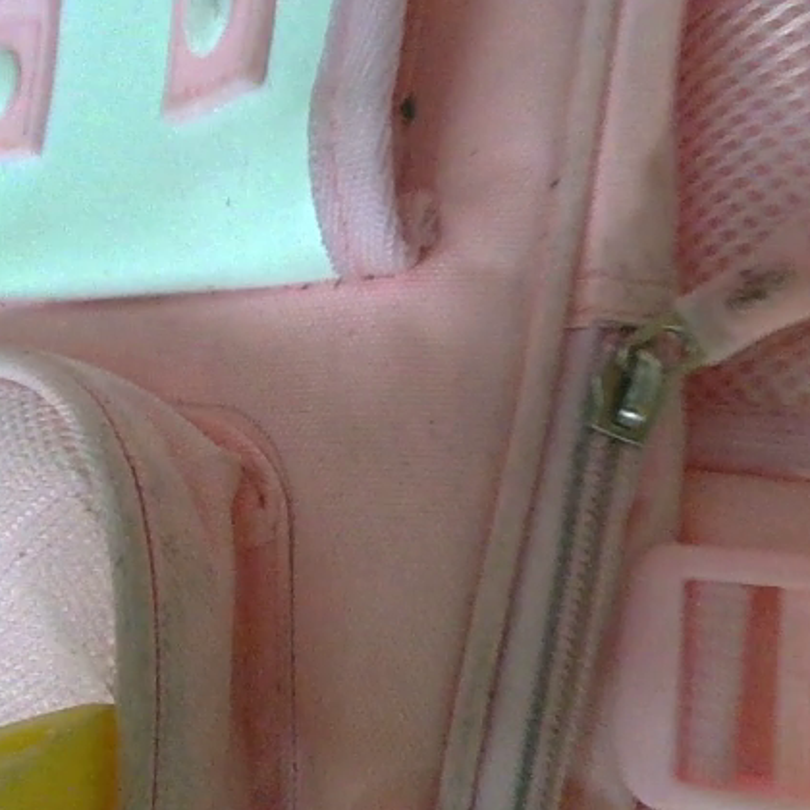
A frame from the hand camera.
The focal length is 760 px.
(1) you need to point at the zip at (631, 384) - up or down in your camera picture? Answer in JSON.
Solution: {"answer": "up"}
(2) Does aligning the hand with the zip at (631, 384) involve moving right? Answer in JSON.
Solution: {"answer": true}
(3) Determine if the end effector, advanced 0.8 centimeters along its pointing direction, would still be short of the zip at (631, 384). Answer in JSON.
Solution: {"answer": true}
